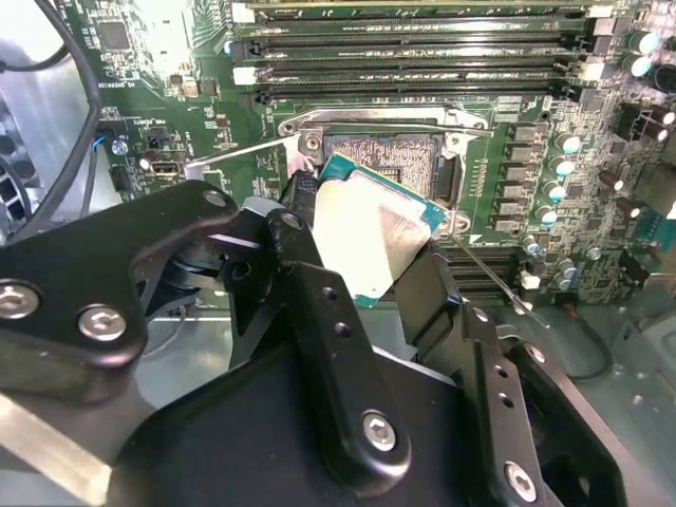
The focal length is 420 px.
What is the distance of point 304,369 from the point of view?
7.3 centimetres

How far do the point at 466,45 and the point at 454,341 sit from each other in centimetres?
13.9

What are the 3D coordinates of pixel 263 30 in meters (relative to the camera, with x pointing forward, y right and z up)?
(0.178, -0.031, 0.095)

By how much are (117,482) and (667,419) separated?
24.1cm

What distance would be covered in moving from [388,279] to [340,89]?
9.6cm

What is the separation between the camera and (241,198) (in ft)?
0.752

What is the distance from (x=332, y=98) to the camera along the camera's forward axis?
197 millimetres

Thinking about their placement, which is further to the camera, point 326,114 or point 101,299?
point 326,114

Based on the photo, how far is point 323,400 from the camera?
65 mm

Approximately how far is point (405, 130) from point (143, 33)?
0.127 m

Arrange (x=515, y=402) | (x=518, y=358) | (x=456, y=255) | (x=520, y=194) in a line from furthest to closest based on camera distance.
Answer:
(x=456, y=255) → (x=520, y=194) → (x=518, y=358) → (x=515, y=402)

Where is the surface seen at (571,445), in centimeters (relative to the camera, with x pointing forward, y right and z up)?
(9.2, 5.2, -4.3)

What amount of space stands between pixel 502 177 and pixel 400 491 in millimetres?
191

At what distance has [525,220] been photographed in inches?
9.23

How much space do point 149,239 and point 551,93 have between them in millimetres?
186

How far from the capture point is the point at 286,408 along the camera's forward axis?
0.066 metres

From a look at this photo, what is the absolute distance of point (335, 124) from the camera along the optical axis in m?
0.199

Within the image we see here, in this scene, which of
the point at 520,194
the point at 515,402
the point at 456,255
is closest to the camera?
the point at 515,402

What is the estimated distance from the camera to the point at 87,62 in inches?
7.23

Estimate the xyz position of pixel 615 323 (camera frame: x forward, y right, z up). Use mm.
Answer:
(254, 171, -44)

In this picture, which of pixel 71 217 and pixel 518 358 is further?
pixel 71 217

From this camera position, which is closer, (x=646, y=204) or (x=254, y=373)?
(x=254, y=373)

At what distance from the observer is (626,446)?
194 mm
